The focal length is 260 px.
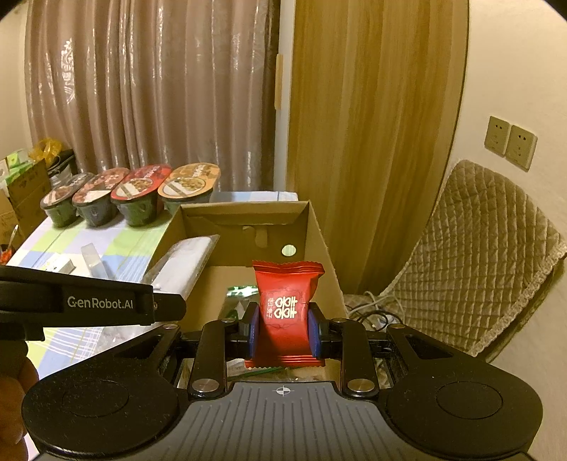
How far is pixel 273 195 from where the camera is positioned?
0.709 metres

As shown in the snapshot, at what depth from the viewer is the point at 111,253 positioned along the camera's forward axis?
1.604 ft

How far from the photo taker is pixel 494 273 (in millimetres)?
436

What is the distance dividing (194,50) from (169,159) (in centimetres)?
65.9

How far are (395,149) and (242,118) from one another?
0.957 metres

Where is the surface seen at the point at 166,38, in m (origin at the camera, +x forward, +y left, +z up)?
(0.998, 0.621, 1.122)

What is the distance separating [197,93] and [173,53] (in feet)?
0.954

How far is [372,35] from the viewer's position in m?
0.473

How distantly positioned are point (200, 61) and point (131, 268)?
1.241 metres

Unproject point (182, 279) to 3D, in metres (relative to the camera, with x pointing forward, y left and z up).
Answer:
(0.199, 0.078, -0.026)

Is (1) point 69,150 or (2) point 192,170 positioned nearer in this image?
(2) point 192,170

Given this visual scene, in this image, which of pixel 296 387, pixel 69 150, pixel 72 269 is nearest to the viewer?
pixel 296 387

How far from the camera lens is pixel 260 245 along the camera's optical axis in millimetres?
449

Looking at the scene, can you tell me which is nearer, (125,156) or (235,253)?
(235,253)

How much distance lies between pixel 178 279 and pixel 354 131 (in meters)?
0.605

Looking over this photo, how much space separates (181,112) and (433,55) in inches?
51.35

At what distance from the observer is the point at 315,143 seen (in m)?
0.648

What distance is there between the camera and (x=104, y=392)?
4.6 cm

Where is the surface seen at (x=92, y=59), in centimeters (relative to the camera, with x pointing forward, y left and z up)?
(94.1, 109.5, 108.5)

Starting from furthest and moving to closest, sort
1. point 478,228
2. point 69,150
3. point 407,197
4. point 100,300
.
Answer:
point 69,150, point 407,197, point 478,228, point 100,300

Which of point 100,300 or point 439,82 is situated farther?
point 439,82

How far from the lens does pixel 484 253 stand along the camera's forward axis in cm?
47.5

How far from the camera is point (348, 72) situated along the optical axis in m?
0.537
